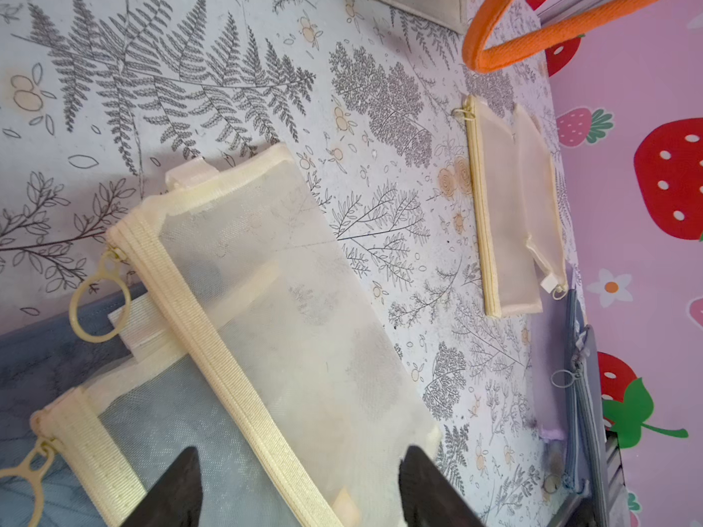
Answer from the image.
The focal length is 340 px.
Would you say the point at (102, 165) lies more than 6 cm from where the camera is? yep
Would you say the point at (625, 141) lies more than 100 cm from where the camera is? nope
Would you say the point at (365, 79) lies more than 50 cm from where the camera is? nope
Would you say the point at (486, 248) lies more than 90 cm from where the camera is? nope
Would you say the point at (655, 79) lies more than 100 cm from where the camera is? nope
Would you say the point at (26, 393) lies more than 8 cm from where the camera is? yep
